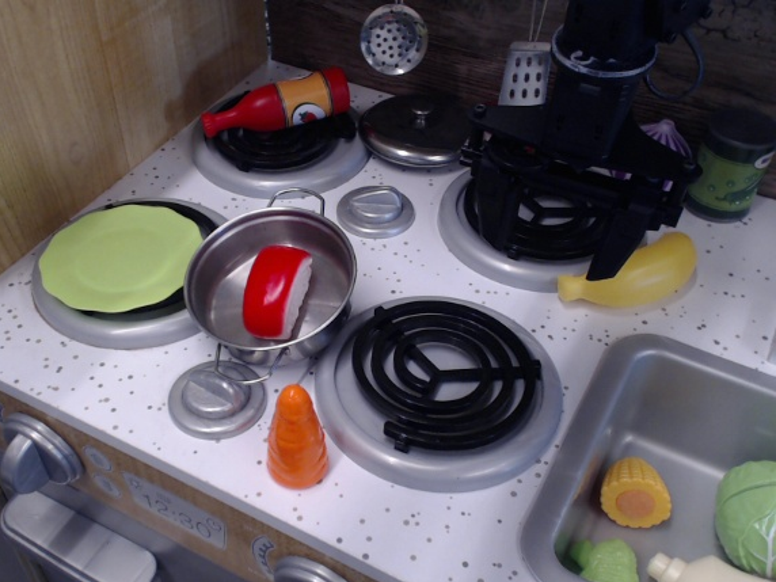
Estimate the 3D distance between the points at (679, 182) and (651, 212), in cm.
1.6
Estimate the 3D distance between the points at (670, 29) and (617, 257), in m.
0.106
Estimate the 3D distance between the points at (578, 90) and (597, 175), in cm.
5.2
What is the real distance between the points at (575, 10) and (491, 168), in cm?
8.0
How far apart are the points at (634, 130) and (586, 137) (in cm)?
3.3
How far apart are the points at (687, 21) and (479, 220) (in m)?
0.126
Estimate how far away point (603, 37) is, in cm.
30.8
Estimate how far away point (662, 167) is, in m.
0.345
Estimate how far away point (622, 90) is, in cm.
32.0
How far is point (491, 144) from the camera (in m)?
0.373
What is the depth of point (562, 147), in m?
0.351
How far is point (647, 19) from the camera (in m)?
0.303
